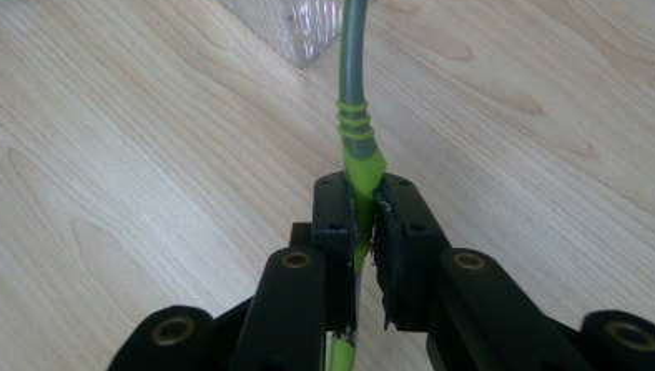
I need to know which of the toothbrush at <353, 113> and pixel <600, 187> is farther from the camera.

pixel <600, 187>

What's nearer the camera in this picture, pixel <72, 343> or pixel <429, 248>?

pixel <429, 248>

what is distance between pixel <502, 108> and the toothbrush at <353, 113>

15.0cm

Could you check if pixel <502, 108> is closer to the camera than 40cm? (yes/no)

yes

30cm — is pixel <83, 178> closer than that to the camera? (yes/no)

yes

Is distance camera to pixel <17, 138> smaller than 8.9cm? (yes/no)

no

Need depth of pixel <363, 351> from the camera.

18.3cm

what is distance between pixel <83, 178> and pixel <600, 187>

28.5cm

